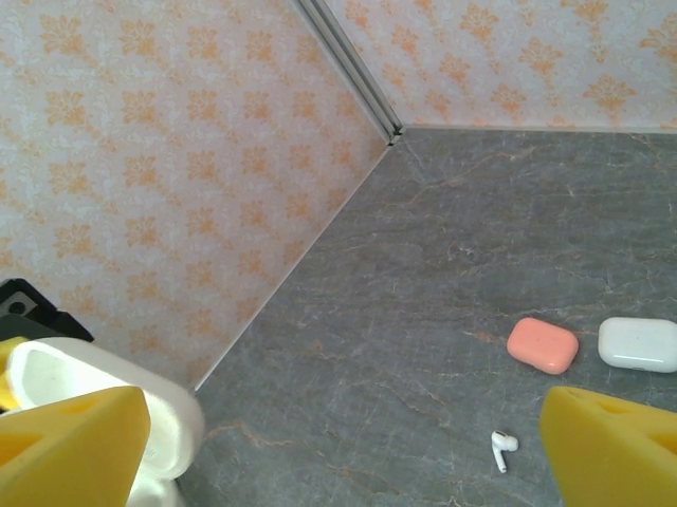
Q: Would turning the camera left swing it away from or toward the white closed case at column 637, row 344?
A: Away from.
Q: To drop the white closed case at column 637, row 344 out of the shot soonest, which way should the camera pan, left or right?
A: Left.
Q: To move the salmon closed case at column 542, row 344 toward the middle of the image, do I slide it left or right?
A: Left.
